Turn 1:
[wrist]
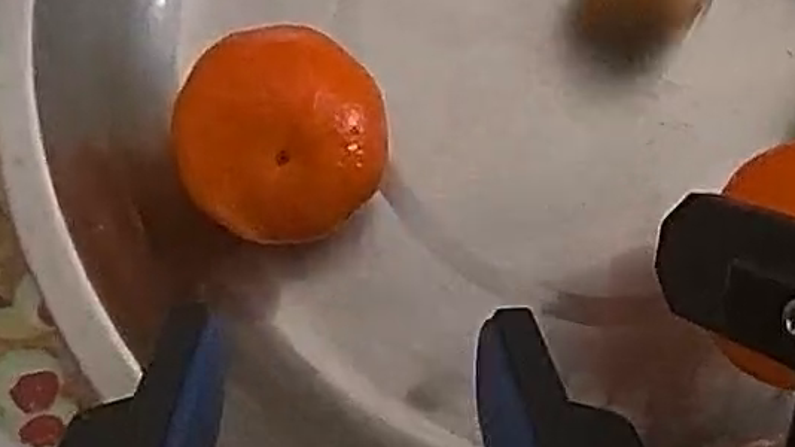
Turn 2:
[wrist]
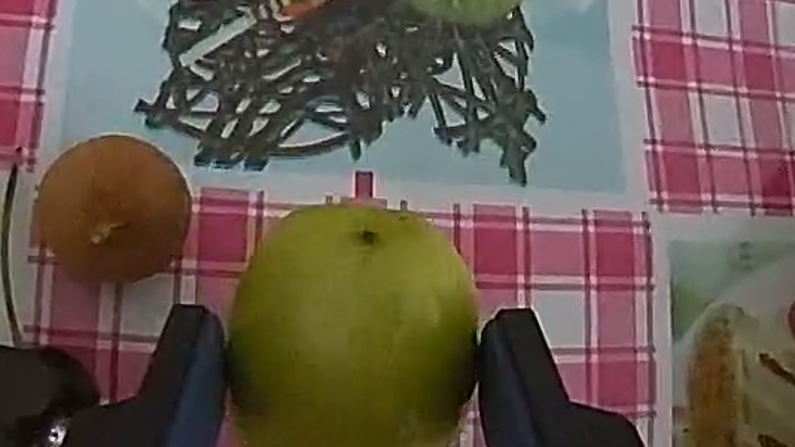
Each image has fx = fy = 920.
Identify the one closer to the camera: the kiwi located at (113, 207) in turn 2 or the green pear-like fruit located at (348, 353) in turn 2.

the green pear-like fruit

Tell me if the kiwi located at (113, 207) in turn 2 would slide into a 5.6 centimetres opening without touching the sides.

yes

